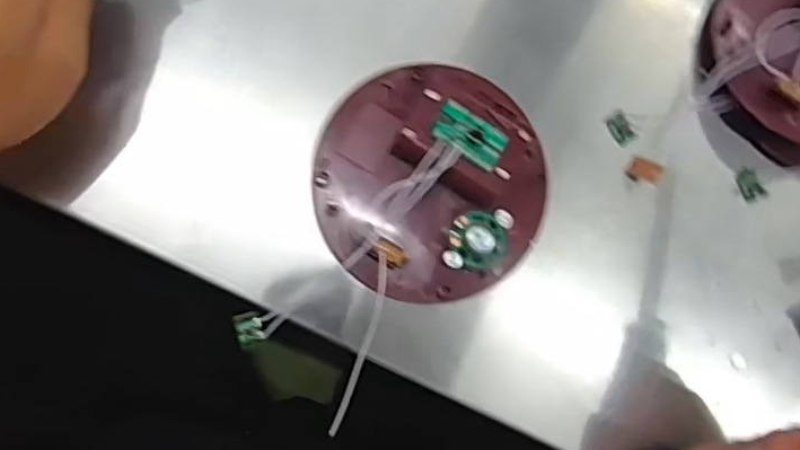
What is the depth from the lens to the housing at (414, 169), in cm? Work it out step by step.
Edge pixels: (429, 63), (429, 304)
Physical size across the view ≈ 12.0 cm
Apparent size = 304 - 63 = 241 px
Focal length ≈ 650 px
Distance from the camera = focal length * physical size / apparent size = 650 * 12.0 / 241 = 32.4 cm
